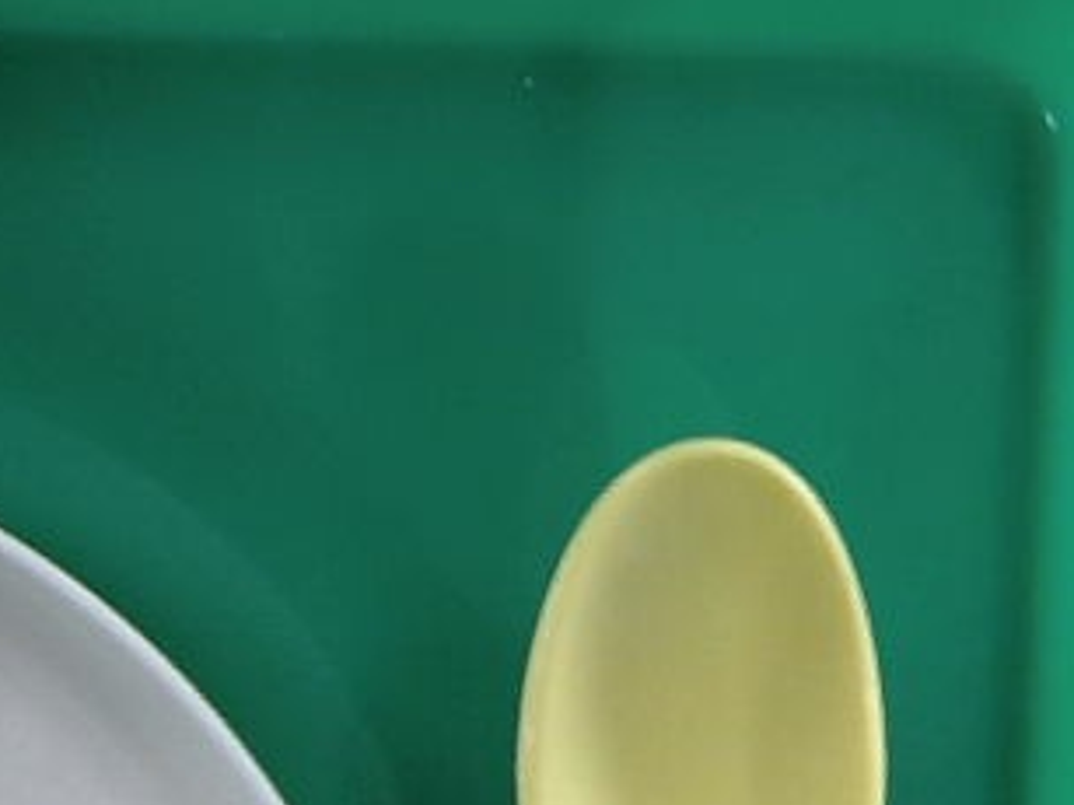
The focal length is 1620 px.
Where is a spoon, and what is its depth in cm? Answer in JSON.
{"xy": [704, 736], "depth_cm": 15.0}
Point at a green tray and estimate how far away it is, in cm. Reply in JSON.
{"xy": [246, 173], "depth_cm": 18.6}
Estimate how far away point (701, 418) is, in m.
0.188
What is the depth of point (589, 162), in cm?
18.7
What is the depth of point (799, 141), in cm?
18.7
